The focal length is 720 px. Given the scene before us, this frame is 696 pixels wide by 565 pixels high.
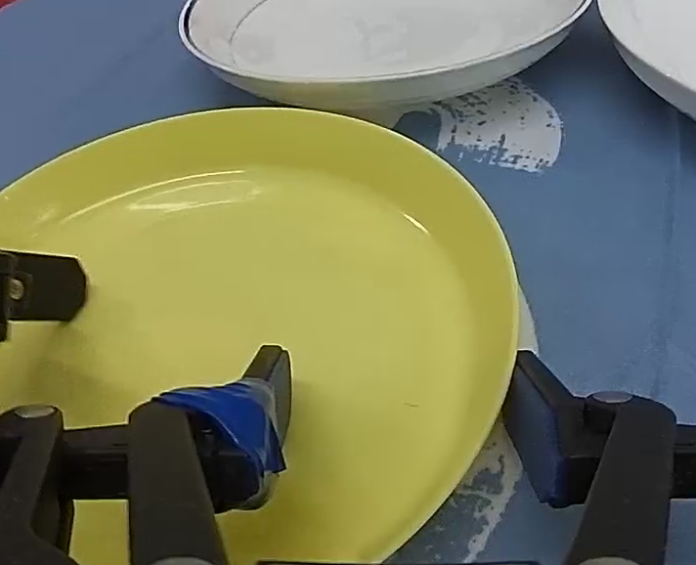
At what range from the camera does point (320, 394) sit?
157 millimetres

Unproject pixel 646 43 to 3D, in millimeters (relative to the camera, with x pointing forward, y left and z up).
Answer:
(253, -115, 90)

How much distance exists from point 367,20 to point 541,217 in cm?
14.7

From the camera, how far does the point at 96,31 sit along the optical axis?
0.37 meters

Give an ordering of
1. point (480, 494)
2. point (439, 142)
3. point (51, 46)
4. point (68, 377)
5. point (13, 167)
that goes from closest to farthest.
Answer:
point (480, 494) → point (68, 377) → point (439, 142) → point (13, 167) → point (51, 46)

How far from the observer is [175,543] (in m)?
0.07

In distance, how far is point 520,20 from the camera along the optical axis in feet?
0.93

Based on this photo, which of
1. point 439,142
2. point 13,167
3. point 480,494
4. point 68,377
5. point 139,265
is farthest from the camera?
point 13,167

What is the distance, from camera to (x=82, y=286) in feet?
0.60

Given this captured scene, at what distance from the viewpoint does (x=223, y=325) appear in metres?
0.18

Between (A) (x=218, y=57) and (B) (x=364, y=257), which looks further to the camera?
(A) (x=218, y=57)

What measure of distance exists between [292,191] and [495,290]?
0.246 ft

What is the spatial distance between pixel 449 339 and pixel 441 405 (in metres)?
0.02

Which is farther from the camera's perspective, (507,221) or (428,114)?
(428,114)

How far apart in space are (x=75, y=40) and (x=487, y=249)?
1.007 ft

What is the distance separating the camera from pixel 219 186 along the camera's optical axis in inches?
8.24

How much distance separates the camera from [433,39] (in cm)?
28.8

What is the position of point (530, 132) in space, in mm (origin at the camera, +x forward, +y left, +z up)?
(245, -64, 52)

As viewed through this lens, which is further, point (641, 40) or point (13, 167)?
point (13, 167)

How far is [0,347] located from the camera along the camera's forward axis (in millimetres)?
176

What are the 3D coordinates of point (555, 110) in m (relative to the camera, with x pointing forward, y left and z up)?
(0.253, -0.075, 0.062)

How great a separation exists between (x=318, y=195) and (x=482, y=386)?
3.20 inches

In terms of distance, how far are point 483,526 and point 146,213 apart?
130 millimetres
